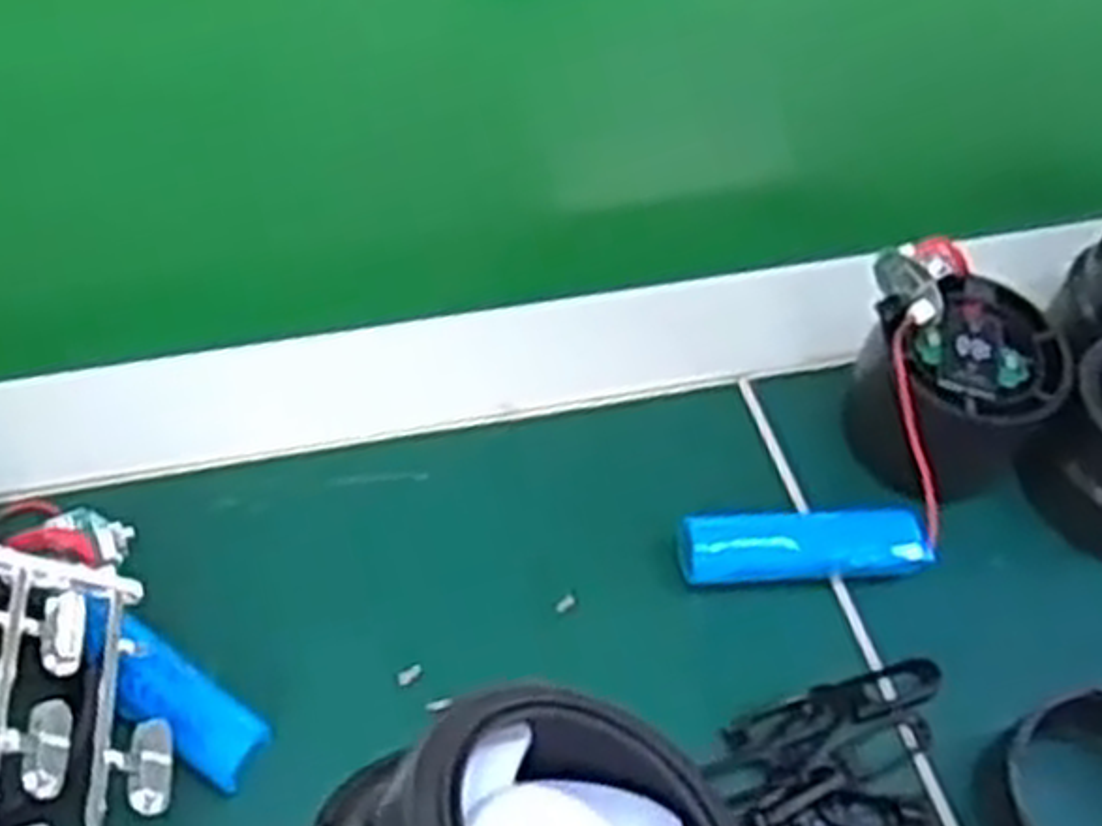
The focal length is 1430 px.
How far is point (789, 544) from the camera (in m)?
0.399
